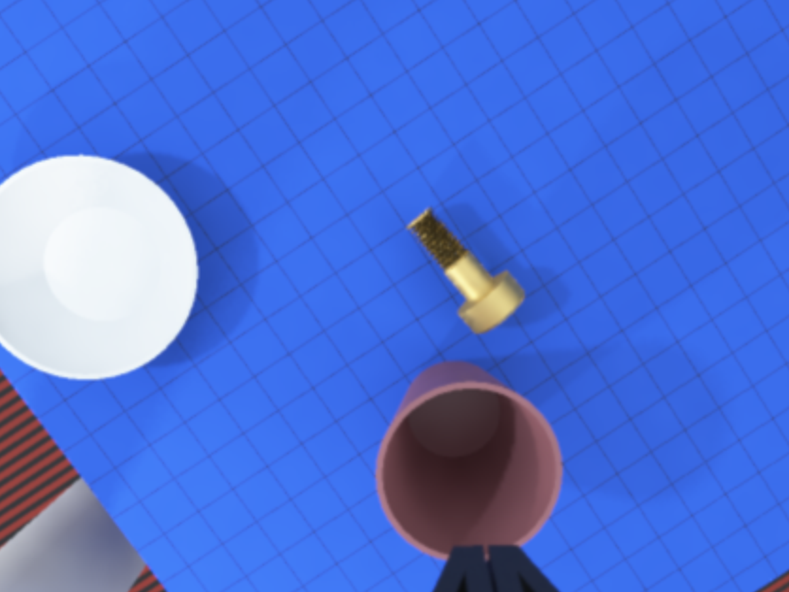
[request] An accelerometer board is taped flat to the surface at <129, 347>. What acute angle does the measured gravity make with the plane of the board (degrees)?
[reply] approx. 43°
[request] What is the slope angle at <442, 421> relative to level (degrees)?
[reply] approx. 0°
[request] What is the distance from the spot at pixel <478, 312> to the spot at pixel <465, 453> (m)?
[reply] approx. 0.097m
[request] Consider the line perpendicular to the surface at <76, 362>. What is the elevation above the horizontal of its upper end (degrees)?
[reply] approx. 39°
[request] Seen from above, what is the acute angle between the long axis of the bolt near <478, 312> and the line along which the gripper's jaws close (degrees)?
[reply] approx. 50°
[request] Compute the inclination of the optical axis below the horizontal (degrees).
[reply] approx. 82°
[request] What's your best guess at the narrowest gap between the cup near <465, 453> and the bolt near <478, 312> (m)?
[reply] approx. 0.019m
